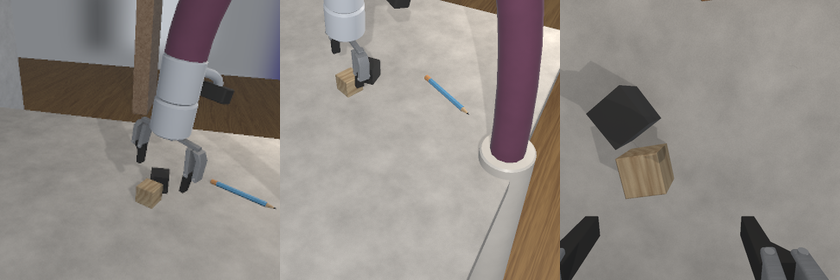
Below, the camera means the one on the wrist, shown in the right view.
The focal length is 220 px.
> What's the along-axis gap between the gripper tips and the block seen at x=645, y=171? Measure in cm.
Around 4.4 cm forward.
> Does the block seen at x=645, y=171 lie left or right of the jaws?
That's left.
